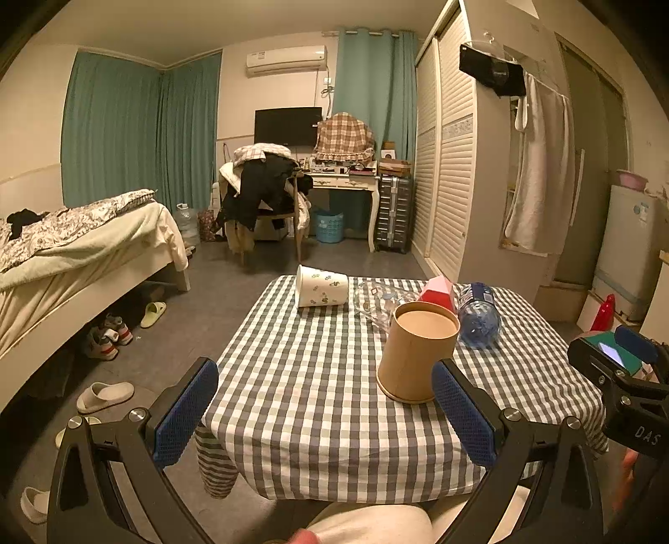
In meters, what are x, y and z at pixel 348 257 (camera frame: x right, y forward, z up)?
(0.195, 2.155, 0.248)

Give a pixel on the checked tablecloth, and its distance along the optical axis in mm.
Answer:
[318,377], 282 mm

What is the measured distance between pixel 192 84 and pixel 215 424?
143.53 inches

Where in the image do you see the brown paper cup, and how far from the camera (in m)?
(420, 354), 0.222 m

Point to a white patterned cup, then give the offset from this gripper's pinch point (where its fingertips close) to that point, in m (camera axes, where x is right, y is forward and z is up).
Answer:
[321, 286], offset (-0.005, 0.268, 0.036)

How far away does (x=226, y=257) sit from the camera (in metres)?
2.081

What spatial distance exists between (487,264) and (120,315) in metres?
2.071

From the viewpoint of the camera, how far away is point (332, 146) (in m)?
2.193

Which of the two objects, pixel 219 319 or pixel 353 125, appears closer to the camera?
pixel 219 319

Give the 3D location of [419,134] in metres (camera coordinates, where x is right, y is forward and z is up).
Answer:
(0.900, 2.031, 1.451)

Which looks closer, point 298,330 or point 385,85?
point 298,330

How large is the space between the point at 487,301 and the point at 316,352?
0.833 feet

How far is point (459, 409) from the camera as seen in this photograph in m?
0.079

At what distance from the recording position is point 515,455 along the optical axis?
1.75 inches

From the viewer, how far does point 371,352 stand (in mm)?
326

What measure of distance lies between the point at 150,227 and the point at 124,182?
6.468 feet

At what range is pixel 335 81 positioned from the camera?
6.614ft

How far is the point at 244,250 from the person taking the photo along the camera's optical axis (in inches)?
74.11

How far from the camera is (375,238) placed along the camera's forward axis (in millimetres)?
2304

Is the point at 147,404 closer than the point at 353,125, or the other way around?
the point at 147,404
